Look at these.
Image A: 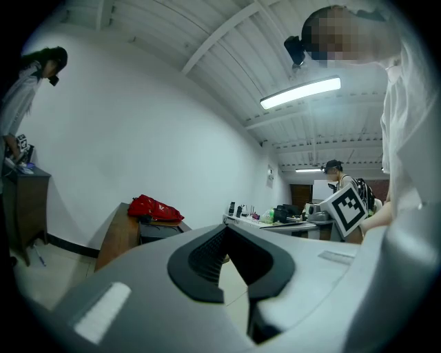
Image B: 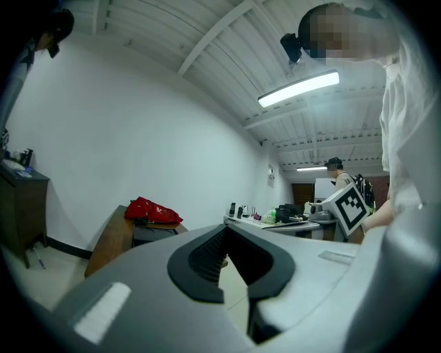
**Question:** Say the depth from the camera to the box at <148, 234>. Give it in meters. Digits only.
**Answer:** 0.41

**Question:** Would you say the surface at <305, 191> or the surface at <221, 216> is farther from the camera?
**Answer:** surface at <305, 191>

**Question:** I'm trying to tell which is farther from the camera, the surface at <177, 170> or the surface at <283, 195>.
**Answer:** surface at <283, 195>

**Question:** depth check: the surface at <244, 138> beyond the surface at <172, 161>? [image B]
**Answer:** yes

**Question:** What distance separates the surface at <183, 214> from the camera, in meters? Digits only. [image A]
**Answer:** 1.29

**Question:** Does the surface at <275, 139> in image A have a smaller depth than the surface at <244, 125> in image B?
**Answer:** no

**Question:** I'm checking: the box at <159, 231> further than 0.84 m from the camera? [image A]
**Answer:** no

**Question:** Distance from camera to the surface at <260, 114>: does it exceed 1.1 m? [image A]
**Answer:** yes

